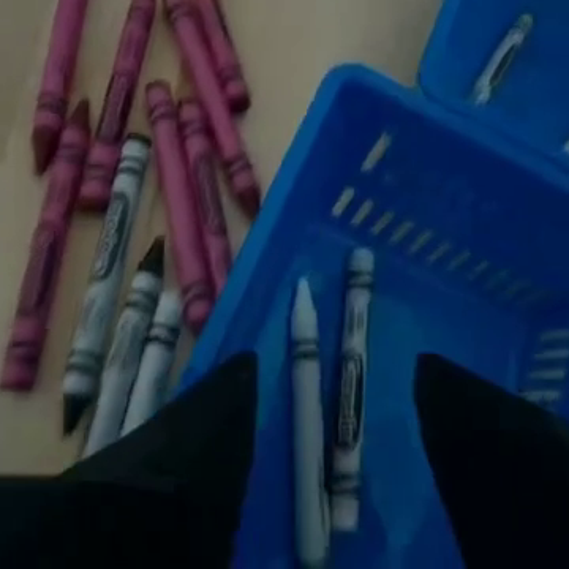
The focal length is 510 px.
> If the red crayon at [18, 376] is the target, is a leftward correction in the camera view the wrong move?
no
> If I add a logo on one half, which half makes it overlap the red crayon at [18, 376], right or left?
left
> If the pink crayon at [103, 158] slid a bit rightward in the camera's view, would the room between it and the gripper become larger or smaller?
smaller
> Which side of the pink crayon at [103, 158] would you tap to send it away from the middle of the picture, right or left?
right
